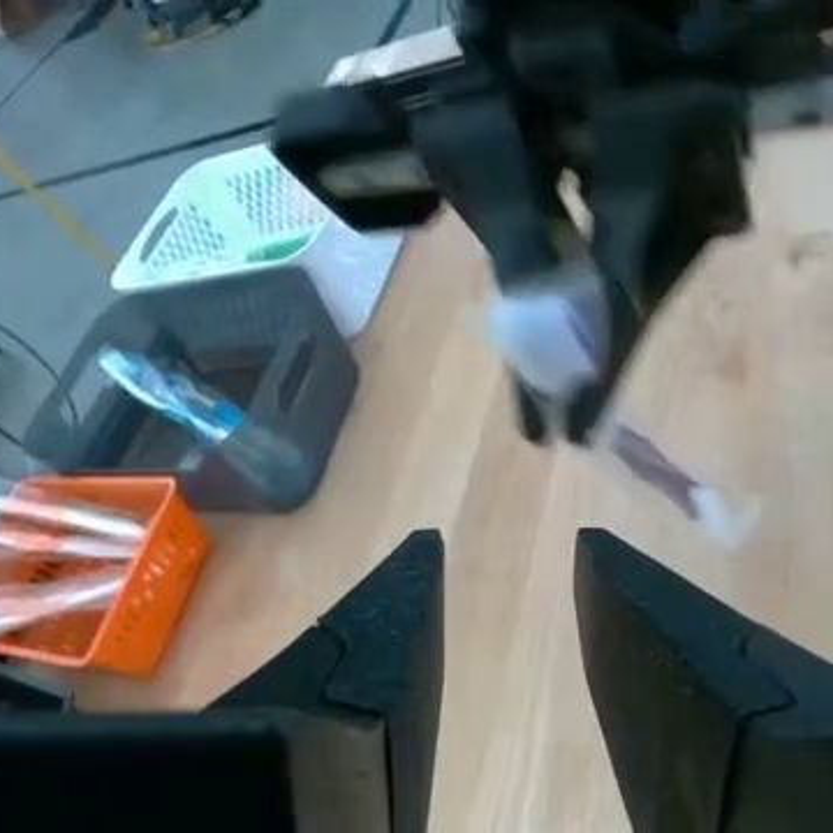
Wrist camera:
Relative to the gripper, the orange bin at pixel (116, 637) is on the left.
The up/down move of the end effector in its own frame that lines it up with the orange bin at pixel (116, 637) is 18.8 centimeters down.
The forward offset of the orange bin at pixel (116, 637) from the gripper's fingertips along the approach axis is 23.9 centimeters.
